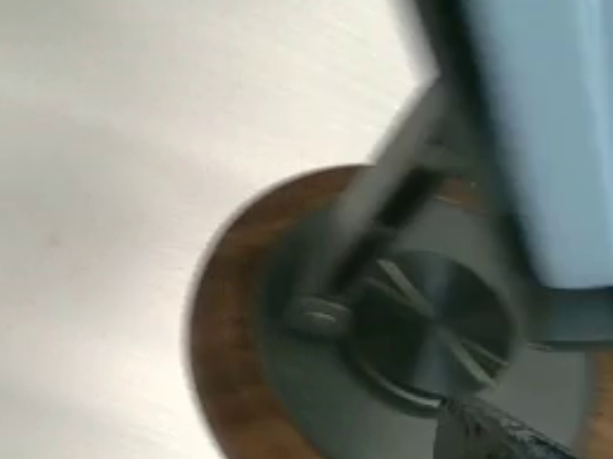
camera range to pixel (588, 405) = 0.200 meters
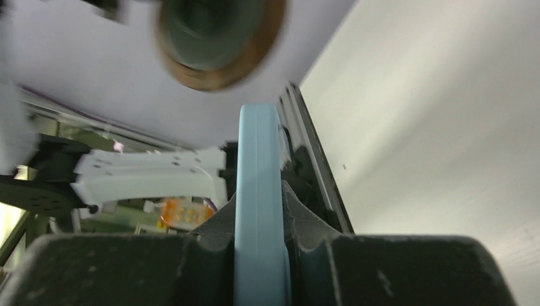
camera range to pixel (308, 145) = 0.493 meters
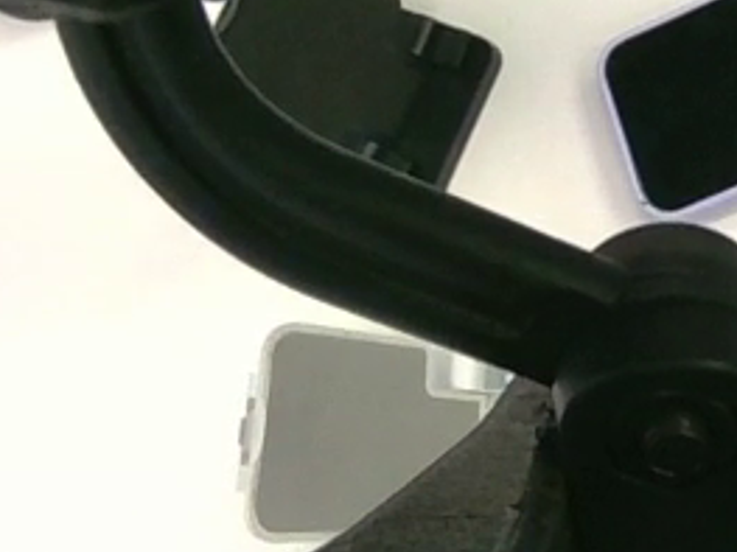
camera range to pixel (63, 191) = 0.578 meters
